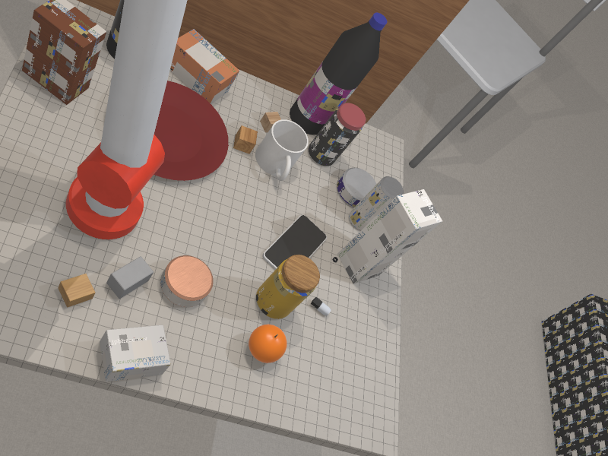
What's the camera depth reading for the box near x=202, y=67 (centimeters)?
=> about 139 cm
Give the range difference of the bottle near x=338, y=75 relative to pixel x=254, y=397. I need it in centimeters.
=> about 22 cm
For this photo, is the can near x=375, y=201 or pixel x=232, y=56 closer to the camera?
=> the can near x=375, y=201
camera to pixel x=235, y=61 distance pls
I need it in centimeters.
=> about 184 cm
